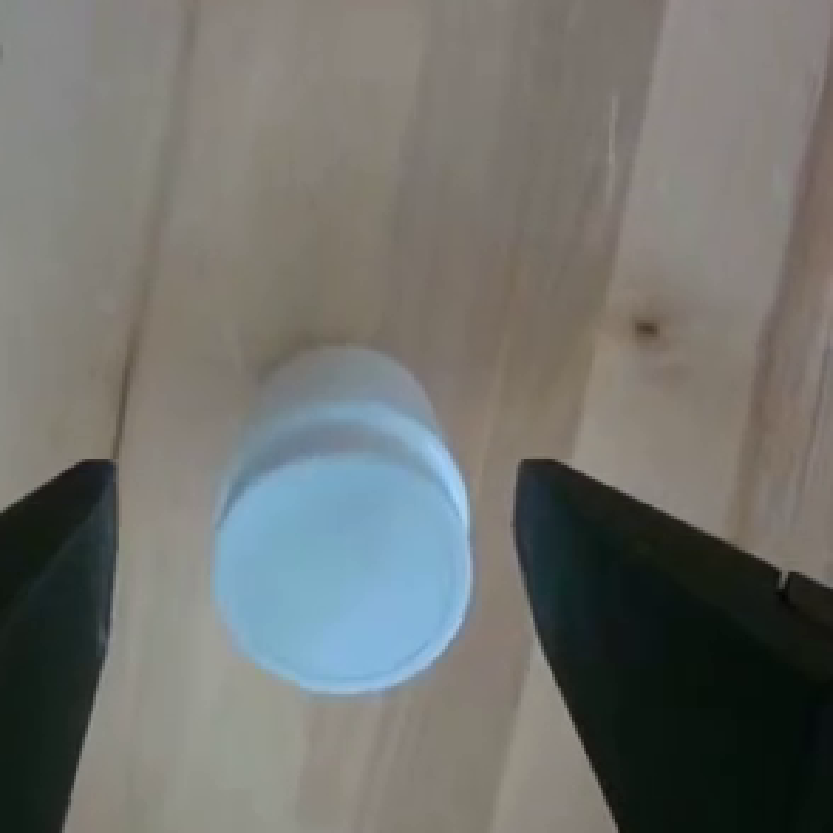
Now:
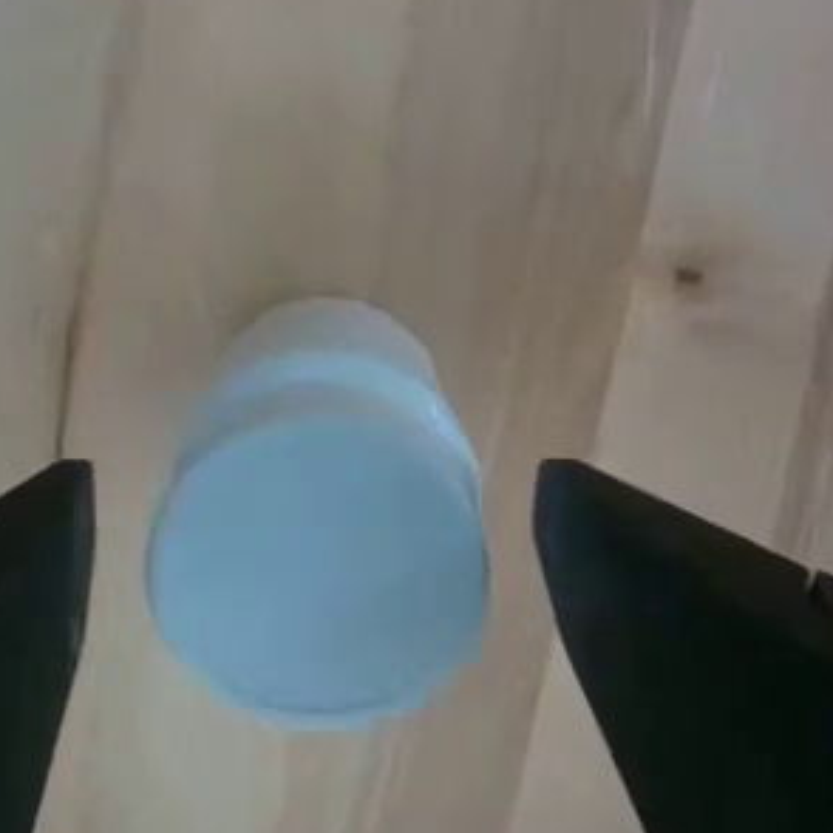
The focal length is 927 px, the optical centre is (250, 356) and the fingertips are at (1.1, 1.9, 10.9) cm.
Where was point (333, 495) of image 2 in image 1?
[354, 512]
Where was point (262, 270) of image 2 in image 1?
[287, 321]
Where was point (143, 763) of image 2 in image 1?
[187, 728]
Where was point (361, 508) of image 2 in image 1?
[375, 522]
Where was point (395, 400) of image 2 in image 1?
[400, 438]
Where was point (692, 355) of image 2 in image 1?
[652, 393]
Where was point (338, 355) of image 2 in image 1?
[355, 398]
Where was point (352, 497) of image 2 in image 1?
[368, 513]
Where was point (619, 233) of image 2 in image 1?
[588, 294]
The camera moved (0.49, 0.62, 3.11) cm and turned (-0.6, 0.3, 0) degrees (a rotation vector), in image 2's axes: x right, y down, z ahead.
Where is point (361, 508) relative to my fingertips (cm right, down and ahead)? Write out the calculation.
In image 1: (375, 522)
Lens distortion: small
Without the rotation = (375, 522) rotated by (0.6, -0.3, 0) degrees = (370, 512)
Parallax in x = 370 - 361 = 9 px, too small to triangulate
Estimated depth ≈ 11.1 cm
Right of the camera = (x - centre x) * depth / focal length = (361 - 250) * 11.1 / 927 = 1.3 cm
Down from the camera = (y - centre y) * depth / focal length = (508 - 356) * 11.1 / 927 = 1.8 cm
From the fingertips = (right, down, depth) - fingertips = (1.3, 1.8, 11.1) - (1.1, 1.9, 10.9) = (0.2, -0.1, 0.2) cm
Would closing now pinch that exact spot? yes
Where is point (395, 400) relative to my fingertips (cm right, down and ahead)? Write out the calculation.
In image 1: (400, 438)
Lens distortion: small
Without the rotation = (400, 438) rotated by (0.6, -0.3, 0) degrees = (395, 428)
Parallax in y = 428 - 400 = 28 px
Pixels from centre = 428 - 356 = 72 px
Depth = (focal length * move down - pixels from centre * move ahead) / parallax = (927 * 0.62 - 72 * 3.11) / 28 = (574.74 - 223.92) / 28 = 350.82 / 28 = 12.5 cm
Right of the camera = (x - centre x) * depth / focal length = (395 - 250) * 12.5 / 927 = 2.0 cm
Down from the camera = (y - centre y) * depth / focal length = (400 - 356) * 12.5 / 927 = 0.6 cm
From the fingertips = (right, down, depth) - fingertips = (2.0, 0.6, 12.5) - (1.1, 1.9, 10.9) = (0.9, -1.3, 1.6) cm
Would closing now pinch that exact spot? no
